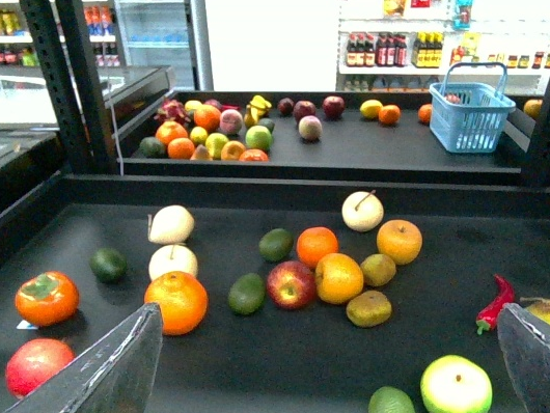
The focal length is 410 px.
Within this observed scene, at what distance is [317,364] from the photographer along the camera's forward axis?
23.38 inches

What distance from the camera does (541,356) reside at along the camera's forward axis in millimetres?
80

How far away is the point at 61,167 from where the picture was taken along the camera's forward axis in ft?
3.693

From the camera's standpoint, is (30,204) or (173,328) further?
(30,204)

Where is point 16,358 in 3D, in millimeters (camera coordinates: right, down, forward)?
(-334, 197, 534)

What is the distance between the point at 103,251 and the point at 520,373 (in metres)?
0.779

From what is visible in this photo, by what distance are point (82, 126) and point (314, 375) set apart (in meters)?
0.844

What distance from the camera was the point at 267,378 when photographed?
578mm

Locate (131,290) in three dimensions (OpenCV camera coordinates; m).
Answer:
(-0.262, 0.154, 0.760)

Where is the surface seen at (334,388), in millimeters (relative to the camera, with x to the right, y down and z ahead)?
(83, 252, 556)

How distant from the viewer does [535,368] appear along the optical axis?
3.24 inches

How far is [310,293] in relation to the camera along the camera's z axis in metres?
0.688

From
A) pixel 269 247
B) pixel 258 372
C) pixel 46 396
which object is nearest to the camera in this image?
pixel 46 396

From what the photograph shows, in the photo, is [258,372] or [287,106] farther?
[287,106]

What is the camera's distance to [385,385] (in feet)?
1.820

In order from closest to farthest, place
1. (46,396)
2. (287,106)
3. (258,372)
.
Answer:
(46,396)
(258,372)
(287,106)

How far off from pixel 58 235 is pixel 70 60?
400 mm

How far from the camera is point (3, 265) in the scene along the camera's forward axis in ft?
2.753

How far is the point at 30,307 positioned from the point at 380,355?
53.7 cm

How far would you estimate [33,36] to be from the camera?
3.073 ft

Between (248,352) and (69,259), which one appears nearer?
(248,352)

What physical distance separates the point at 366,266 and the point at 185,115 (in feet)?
3.198

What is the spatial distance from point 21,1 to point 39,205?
430 mm
